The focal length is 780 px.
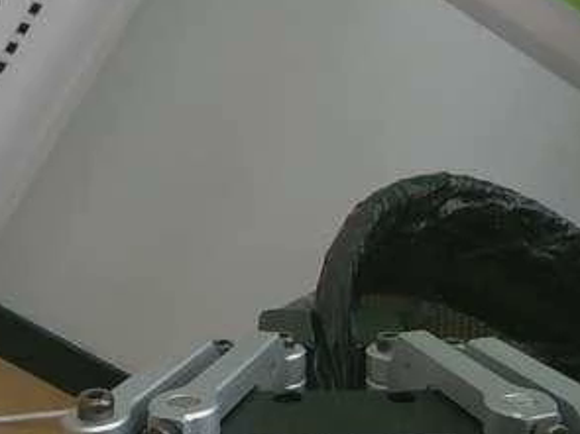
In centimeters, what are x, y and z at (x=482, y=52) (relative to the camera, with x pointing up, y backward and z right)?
(21.3, -98.7, 24.8)

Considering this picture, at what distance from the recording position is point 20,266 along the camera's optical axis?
3.249 feet

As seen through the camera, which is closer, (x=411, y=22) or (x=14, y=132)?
(x=14, y=132)

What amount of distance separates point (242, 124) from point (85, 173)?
0.206m

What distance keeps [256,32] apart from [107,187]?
0.888ft

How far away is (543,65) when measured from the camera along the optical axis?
1000mm

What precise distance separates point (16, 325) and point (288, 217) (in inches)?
14.58

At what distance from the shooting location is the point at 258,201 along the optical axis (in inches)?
39.50

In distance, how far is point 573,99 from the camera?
3.326 ft

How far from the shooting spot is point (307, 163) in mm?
998

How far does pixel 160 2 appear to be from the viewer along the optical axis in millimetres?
928

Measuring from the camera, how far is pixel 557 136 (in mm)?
1024

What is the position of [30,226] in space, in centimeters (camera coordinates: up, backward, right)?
(-1.2, -98.0, -32.6)

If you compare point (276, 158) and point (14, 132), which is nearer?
point (14, 132)

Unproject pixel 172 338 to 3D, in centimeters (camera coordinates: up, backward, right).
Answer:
(-15.7, -103.1, -15.4)

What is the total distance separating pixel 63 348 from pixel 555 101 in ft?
2.342

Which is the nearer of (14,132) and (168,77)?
(14,132)

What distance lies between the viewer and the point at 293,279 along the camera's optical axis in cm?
103.2

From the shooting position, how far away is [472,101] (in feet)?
3.283

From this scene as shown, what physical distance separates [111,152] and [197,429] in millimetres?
851

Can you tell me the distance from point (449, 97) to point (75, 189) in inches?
19.30
